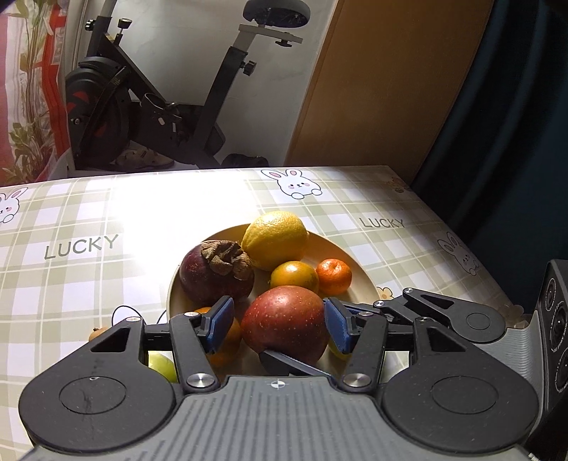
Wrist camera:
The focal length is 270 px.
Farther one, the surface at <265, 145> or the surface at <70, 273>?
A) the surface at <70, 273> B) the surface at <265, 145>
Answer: B
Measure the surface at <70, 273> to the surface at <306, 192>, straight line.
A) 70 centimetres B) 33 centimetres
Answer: B
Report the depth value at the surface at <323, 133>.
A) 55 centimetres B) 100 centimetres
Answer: A
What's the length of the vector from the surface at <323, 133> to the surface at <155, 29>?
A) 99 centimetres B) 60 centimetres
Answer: A
